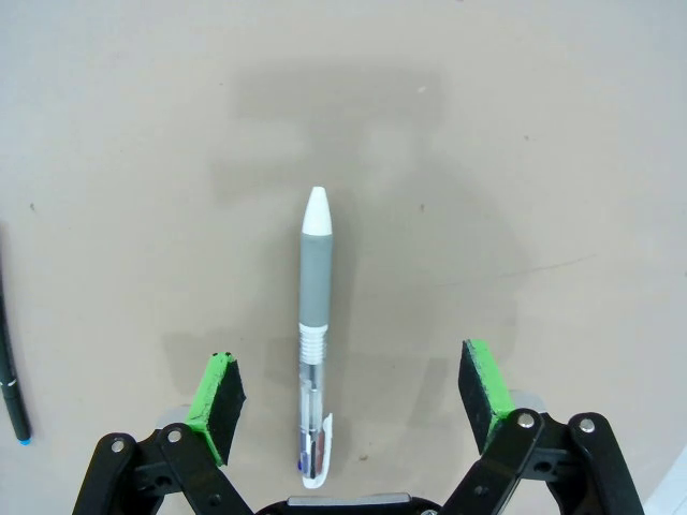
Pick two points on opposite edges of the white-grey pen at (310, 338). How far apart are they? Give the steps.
Actual size ≈ 1.0 cm
Edge pixels: (298, 338), (325, 338)
Size in the image = 325 - 298 = 27 px
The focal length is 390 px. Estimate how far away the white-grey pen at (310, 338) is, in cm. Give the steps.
Depth = focal length · actual size / size in the image = 390 · 1.0 / 27 = 14.4 cm
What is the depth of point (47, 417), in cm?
16.1
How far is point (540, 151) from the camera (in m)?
0.142
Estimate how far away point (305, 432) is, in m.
0.161
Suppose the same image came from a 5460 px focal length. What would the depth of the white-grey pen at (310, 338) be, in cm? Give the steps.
Depth = focal length · actual size / size in the image = 5460 · 1.0 / 27 = 202.2 cm
